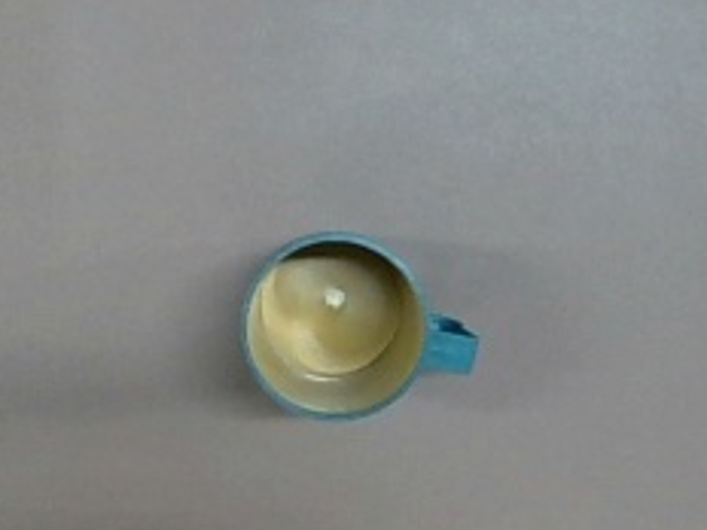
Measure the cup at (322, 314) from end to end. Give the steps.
Actual span ~ 9.4 cm
Edge pixels: (269, 258), (399, 394)
Apparent span = sqrt((399 - 269)**2 + (394 - 258)**2) = 188 px
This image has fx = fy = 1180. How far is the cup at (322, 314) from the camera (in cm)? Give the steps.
Depth = focal length * actual span / apparent span = 1180 * 9.4 / 188 = 59.0 cm
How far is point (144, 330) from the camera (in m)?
0.62
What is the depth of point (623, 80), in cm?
58.4
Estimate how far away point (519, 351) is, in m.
0.61
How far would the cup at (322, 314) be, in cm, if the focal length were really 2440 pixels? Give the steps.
Depth = focal length * actual span / apparent span = 2440 * 9.4 / 188 = 122.0 cm
